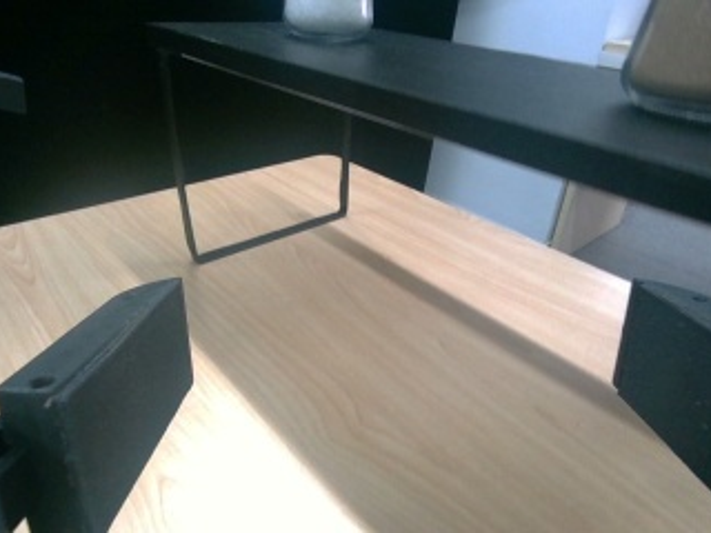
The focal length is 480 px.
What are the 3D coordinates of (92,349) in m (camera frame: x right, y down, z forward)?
(-0.038, 0.012, 0.070)

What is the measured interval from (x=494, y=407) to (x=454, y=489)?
3.76 inches

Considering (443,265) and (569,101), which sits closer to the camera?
(569,101)

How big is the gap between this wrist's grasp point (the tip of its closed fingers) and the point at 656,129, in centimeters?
16.9

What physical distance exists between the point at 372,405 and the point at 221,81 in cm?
94.2

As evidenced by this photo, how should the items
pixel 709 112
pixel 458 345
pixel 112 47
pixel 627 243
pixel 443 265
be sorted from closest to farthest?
pixel 709 112 < pixel 458 345 < pixel 443 265 < pixel 112 47 < pixel 627 243

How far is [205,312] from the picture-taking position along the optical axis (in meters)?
0.52

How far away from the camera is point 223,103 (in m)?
1.13

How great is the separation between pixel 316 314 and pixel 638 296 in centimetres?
44.7

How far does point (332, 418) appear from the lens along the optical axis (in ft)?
1.29

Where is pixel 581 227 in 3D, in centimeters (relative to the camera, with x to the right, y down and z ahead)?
(90.8, -15.6, 193.2)

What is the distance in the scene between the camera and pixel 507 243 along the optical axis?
0.70m

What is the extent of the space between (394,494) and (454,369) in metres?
0.15

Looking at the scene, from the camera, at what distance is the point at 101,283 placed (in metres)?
0.55

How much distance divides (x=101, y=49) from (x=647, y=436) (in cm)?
103.0

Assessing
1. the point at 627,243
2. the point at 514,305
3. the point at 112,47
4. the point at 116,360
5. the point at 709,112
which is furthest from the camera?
the point at 627,243

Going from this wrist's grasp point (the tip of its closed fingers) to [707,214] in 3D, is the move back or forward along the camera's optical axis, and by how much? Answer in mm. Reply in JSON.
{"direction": "forward", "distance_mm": 48}

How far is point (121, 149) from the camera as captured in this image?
975 millimetres

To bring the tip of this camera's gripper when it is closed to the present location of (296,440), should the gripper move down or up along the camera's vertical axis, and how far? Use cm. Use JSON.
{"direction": "down", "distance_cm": 12.8}

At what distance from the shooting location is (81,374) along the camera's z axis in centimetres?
6.5

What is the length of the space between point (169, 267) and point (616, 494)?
0.51m

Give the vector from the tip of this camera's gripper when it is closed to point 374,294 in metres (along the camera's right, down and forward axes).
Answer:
(0.012, 0.026, 0.453)

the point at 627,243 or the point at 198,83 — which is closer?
the point at 198,83

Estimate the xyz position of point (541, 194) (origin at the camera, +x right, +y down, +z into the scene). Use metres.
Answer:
(0.679, -0.264, 1.759)

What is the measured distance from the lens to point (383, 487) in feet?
1.12

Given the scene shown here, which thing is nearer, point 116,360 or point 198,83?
point 116,360

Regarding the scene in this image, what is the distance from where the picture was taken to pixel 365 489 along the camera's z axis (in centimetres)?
33.9
